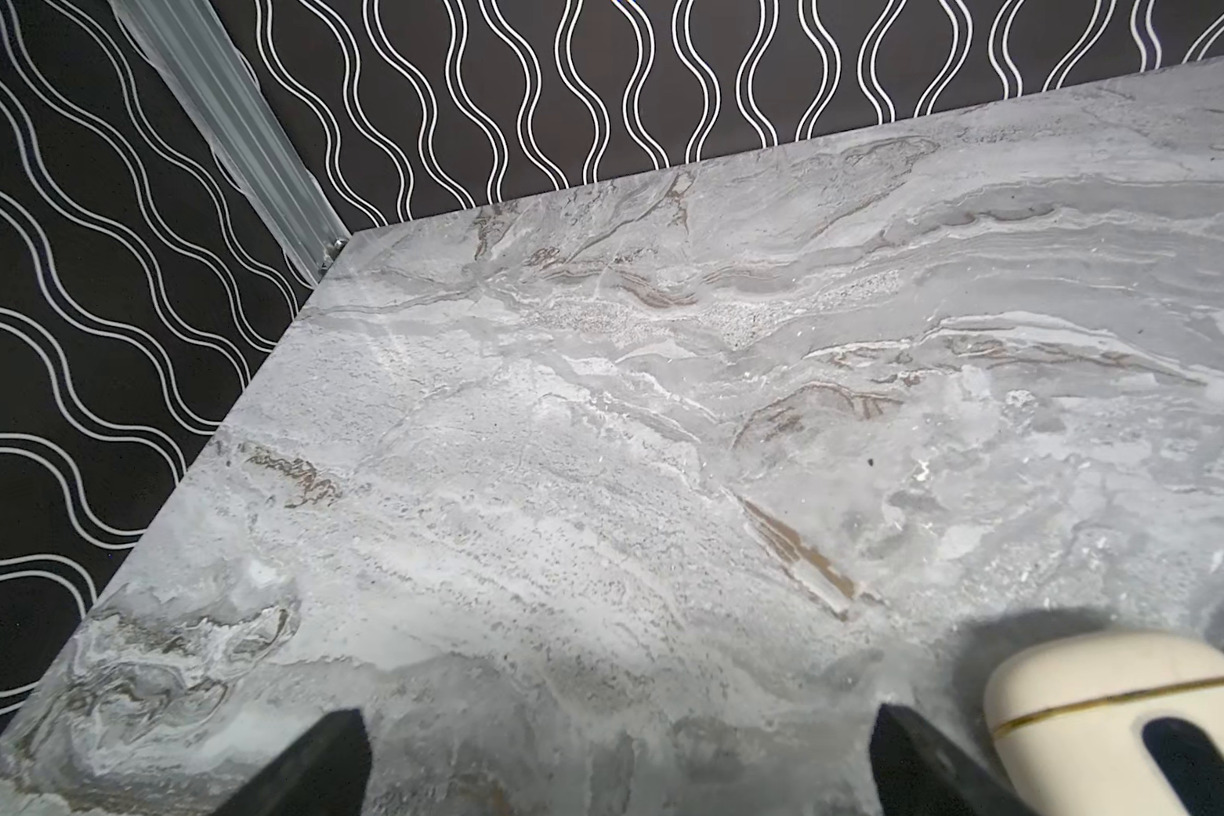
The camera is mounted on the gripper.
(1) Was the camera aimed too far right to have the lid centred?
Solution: no
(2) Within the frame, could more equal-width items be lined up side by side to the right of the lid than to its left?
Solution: no
